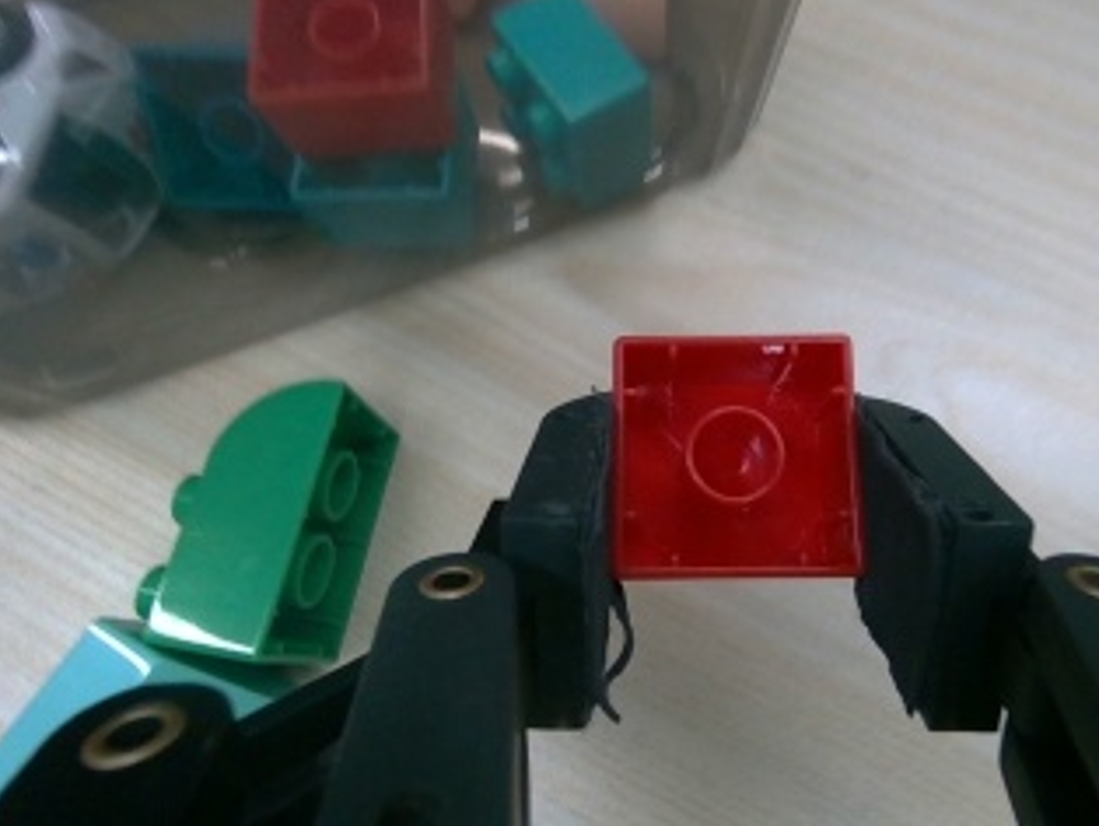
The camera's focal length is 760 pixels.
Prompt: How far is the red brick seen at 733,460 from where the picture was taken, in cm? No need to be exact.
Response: 10 centimeters.

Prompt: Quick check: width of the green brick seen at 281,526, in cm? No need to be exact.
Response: 3 centimeters.

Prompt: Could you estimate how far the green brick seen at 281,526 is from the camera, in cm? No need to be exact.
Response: 12 centimeters.

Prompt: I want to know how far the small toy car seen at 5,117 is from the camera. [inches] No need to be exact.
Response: 5 inches.

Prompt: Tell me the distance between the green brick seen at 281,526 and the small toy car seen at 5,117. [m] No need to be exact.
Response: 0.09 meters.

